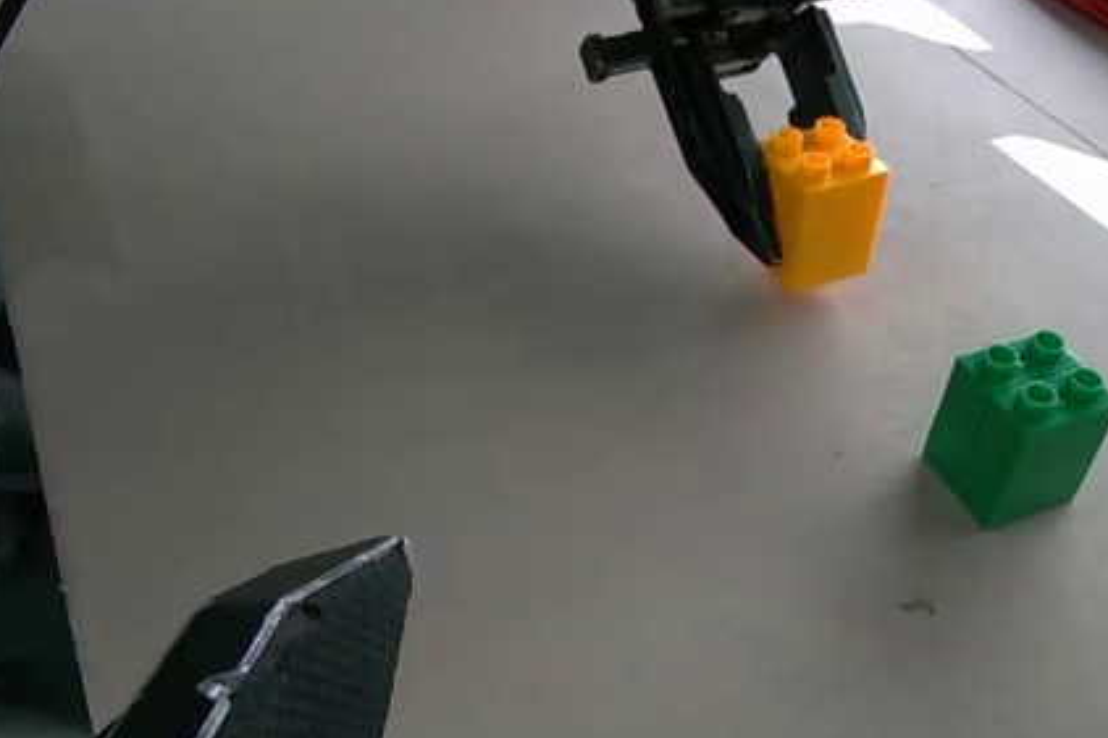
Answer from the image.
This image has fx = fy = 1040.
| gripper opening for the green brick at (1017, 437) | 1.8 inches |
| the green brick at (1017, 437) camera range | 10.0 inches |
